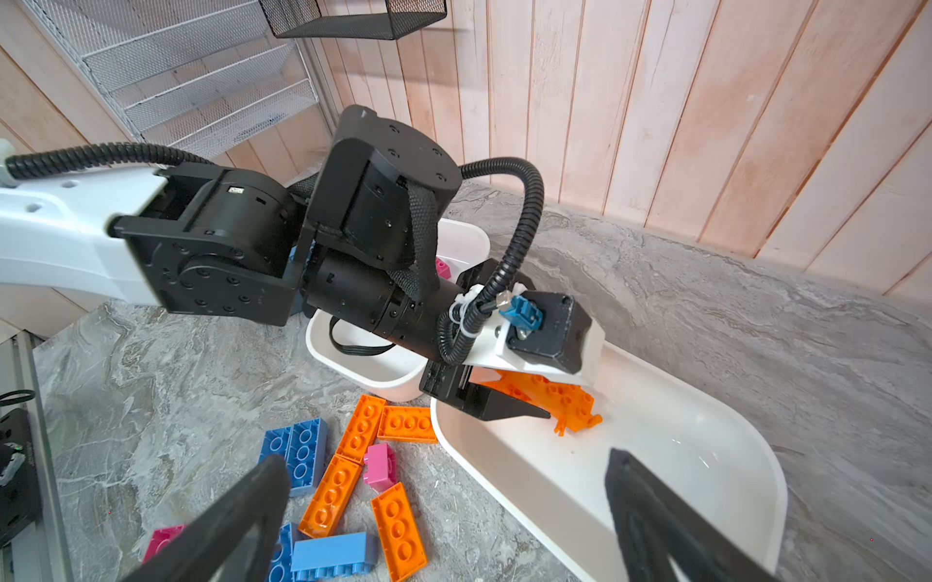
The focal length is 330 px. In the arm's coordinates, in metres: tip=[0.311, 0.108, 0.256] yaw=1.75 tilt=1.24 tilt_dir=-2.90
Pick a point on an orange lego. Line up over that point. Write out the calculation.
Orange lego: pixel (406, 556)
Where the gripper would land: (491, 566)
Error right in the picture ≈ -0.072 m
Error up in the picture ≈ 0.008 m
Picture right, in the arm's axes = (cos(yaw), sin(yaw)) = (cos(1.75), sin(1.75)) = (-0.178, 0.984)
Picture up, in the arm's axes = (-sin(yaw), cos(yaw)) = (-0.984, -0.178)
Move = error right × picture right + error up × picture up = -0.072 × (-0.178, 0.984) + 0.008 × (-0.984, -0.178) = (0.005, -0.072) m
Target = tip + move = (0.311, 0.108) + (0.005, -0.072) = (0.316, 0.036) m
Length of the move = √(0.005² + (-0.072)²) = 0.072 m
Lined up before moving (within 0.02 m)? 0.072 ≥ 0.02, so no
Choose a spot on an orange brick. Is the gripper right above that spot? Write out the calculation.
Orange brick: pixel (335, 490)
Where the gripper would land: (491, 566)
Error right in the picture ≈ -0.146 m
Error up in the picture ≈ 0.058 m
Picture right, in the arm's axes = (cos(yaw), sin(yaw)) = (cos(1.75), sin(1.75)) = (-0.178, 0.984)
Picture up, in the arm's axes = (-sin(yaw), cos(yaw)) = (-0.984, -0.178)
Move = error right × picture right + error up × picture up = -0.146 × (-0.178, 0.984) + 0.058 × (-0.984, -0.178) = (-0.031, -0.154) m
Target = tip + move = (0.311, 0.108) + (-0.031, -0.154) = (0.280, -0.046) m
Length of the move = √((-0.031)² + (-0.154)²) = 0.157 m
Lined up (within 0.02 m)? 0.157 ≥ 0.02, so no
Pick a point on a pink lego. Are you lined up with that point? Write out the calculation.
Pink lego: pixel (380, 477)
Where the gripper would land: (491, 566)
Error right in the picture ≈ -0.095 m
Error up in the picture ≈ 0.060 m
Picture right, in the arm's axes = (cos(yaw), sin(yaw)) = (cos(1.75), sin(1.75)) = (-0.178, 0.984)
Picture up, in the arm's axes = (-sin(yaw), cos(yaw)) = (-0.984, -0.178)
Move = error right × picture right + error up × picture up = -0.095 × (-0.178, 0.984) + 0.060 × (-0.984, -0.178) = (-0.042, -0.104) m
Target = tip + move = (0.311, 0.108) + (-0.042, -0.104) = (0.269, 0.004) m
Length of the move = √((-0.042)² + (-0.104)²) = 0.112 m
Lined up (within 0.02 m)? 0.112 ≥ 0.02, so no
